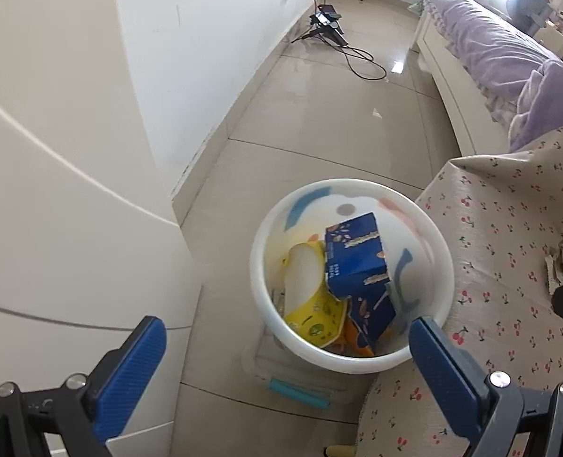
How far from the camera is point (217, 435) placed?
15.27 inches

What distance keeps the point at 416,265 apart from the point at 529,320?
5.96 inches

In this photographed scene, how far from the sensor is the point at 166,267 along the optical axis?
1.087 ft

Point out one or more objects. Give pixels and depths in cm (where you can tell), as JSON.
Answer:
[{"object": "tabletop", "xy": [511, 272], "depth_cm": 23.9}, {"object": "white cabinet", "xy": [17, 178]}, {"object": "bed", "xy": [487, 51], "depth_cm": 48.7}, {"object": "white bin", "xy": [436, 244], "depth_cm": 25.3}]

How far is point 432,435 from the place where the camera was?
157 millimetres

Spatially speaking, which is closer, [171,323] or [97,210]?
[97,210]

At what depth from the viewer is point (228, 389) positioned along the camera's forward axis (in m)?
0.434

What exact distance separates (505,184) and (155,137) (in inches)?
20.51

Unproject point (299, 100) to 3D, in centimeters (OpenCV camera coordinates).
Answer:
(5.6, -41.6, 87.6)

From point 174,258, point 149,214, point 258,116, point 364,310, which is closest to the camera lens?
point 149,214

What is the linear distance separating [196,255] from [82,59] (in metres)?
0.476

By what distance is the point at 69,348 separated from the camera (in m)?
0.147

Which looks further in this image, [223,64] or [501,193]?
[223,64]

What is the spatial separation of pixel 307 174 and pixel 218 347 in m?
0.451

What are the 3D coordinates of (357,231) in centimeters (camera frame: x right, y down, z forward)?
(7.8, 0.3, 29.2)

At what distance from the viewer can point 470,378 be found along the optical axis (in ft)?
0.201

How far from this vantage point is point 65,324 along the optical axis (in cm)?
14.4

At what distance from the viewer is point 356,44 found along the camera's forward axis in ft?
4.068
